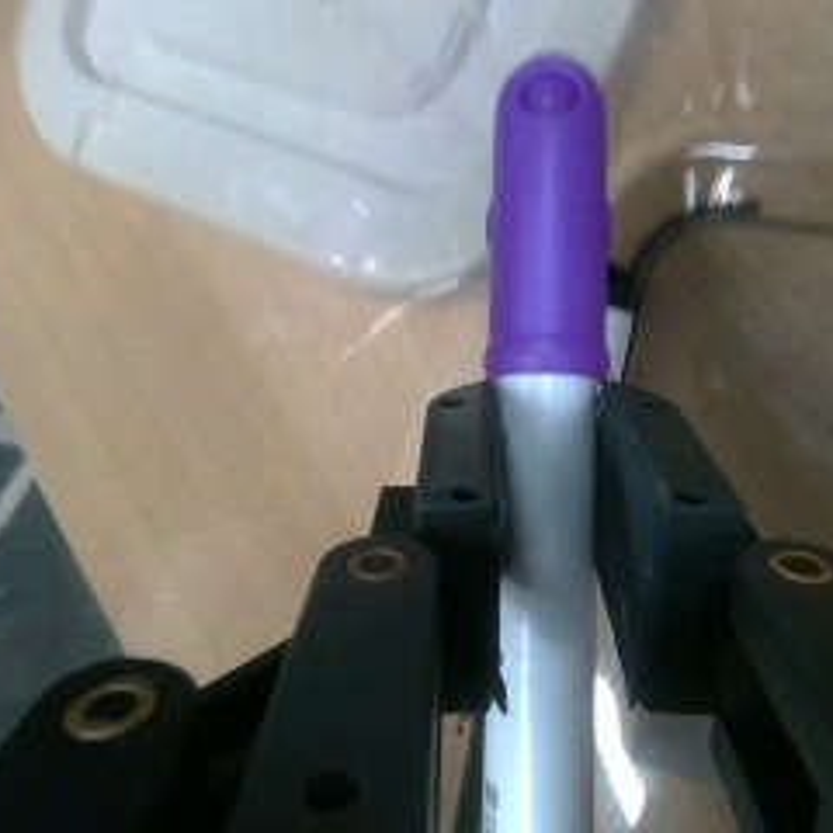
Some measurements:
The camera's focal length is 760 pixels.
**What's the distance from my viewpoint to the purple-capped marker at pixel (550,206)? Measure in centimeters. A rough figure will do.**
11 cm.

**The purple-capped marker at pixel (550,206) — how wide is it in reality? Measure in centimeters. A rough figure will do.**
2 cm.

